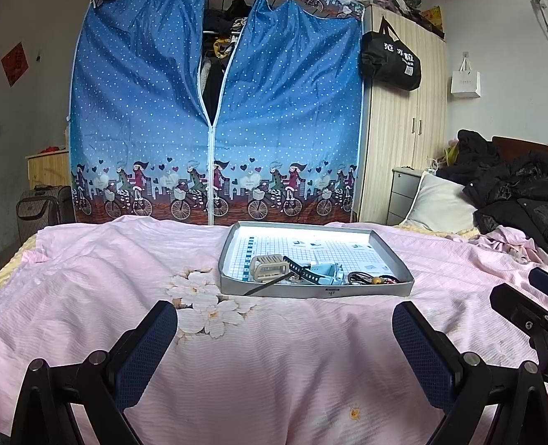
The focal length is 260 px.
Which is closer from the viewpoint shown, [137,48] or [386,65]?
[137,48]

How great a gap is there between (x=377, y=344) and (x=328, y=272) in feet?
0.578

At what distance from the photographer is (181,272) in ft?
1.424

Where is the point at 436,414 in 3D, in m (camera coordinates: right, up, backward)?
(0.167, -0.199, -0.166)

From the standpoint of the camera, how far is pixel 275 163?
116.6cm

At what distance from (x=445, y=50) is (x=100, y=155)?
227.7cm

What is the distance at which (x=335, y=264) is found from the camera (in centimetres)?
43.6

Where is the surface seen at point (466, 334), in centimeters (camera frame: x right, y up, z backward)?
(29.6, -17.1, -28.0)

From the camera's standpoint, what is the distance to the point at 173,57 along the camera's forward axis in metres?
0.912

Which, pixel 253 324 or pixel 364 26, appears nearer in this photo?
pixel 253 324

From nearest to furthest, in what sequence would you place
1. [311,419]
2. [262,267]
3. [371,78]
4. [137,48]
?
[311,419], [262,267], [137,48], [371,78]

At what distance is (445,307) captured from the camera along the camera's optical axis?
36.0 cm

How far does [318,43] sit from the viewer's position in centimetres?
102.7

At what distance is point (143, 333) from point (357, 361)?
0.266 metres

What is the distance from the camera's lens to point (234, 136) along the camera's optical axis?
3.601ft

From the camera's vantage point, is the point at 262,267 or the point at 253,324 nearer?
the point at 253,324

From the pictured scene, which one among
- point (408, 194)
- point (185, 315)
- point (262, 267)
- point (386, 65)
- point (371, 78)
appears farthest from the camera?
point (408, 194)

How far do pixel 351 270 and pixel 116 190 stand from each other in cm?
108.9

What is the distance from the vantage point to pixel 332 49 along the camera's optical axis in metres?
1.065

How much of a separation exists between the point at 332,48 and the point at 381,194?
0.898 metres

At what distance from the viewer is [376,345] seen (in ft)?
0.954

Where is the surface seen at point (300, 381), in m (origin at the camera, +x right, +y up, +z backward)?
(0.026, -0.163, -0.224)

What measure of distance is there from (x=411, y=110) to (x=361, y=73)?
0.417 meters
